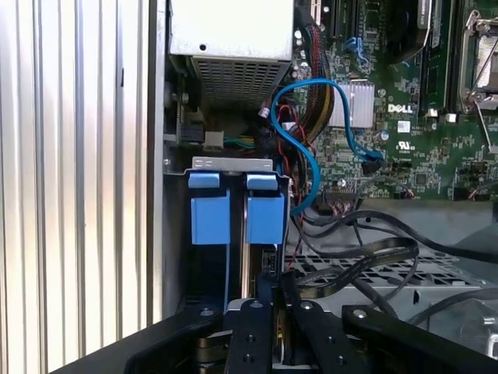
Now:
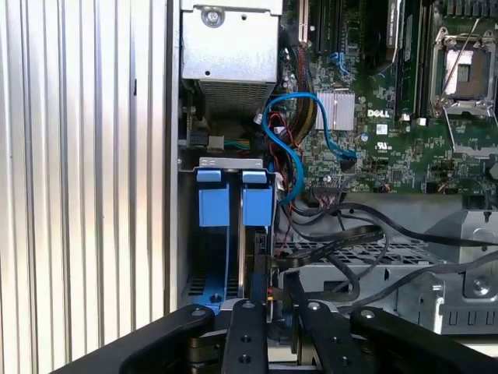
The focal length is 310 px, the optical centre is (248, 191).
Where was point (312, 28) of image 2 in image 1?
[326, 9]
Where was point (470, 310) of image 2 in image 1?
out of view
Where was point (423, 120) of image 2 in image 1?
[453, 116]
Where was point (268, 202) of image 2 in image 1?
[280, 213]
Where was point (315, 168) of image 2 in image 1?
[328, 171]
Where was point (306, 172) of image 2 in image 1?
[320, 175]
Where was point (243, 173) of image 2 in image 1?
[248, 177]
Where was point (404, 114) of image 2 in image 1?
[431, 110]
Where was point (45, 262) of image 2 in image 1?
[17, 277]
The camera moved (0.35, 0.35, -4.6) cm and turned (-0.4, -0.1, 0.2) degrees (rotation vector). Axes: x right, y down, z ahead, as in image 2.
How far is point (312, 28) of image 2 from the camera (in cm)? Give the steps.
Match in image 1: (326, 9)
Lens distortion: small
Corrected for the turn = (326, 9) rotated by (0.4, 0.1, -0.2) degrees = (326, 6)
Disparity in y = 6 - 28 = -22 px
Pixels from centre = 6 - 191 = -185 px
Depth = (focal length · move down - pixels from centre · move ahead) / disparity = (310 · 0.35 - (-185) · (-4.6)) / (-22) = (108.5 - 851) / (-22) = -742.5 / (-22) = 33.8 cm
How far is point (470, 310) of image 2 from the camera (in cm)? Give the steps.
Match in image 1: out of view, so can't triangulate
Depth by eye ≈ 29.7 cm
